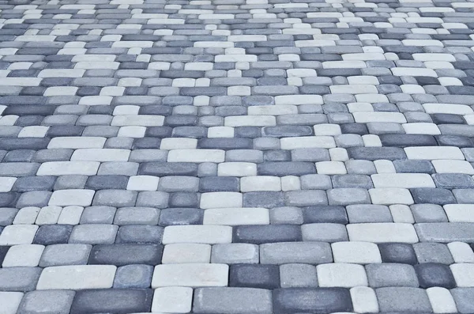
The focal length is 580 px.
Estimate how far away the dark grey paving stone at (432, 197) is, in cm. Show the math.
Opposite edges: (412, 196), (454, 197)
Actual size ≈ 23.8 cm
Apparent size = sqrt((454 - 412)^2 + (197 - 196)^2) = 42 px
Depth = focal length * actual size / apparent size = 580 * 23.8 / 42 = 328.7 cm
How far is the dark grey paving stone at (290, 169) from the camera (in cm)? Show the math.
Opposite edges: (257, 168), (315, 168)
Actual size ≈ 35.2 cm
Apparent size = 315 - 257 = 58 px
Depth = focal length * actual size / apparent size = 580 * 35.2 / 58 = 352.0 cm
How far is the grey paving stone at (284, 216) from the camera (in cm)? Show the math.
Opposite edges: (269, 215), (302, 216)
Actual size ≈ 17.8 cm
Apparent size = sqrt((302 - 269)^2 + (216 - 215)^2) = 33 px
Depth = focal length * actual size / apparent size = 580 * 17.8 / 33 = 312.8 cm
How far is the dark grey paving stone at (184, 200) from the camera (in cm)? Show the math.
Opposite edges: (169, 199), (199, 200)
Actual size ≈ 17.0 cm
Apparent size = sqrt((199 - 169)^2 + (200 - 199)^2) = 30 px
Depth = focal length * actual size / apparent size = 580 * 17.0 / 30 = 328.7 cm
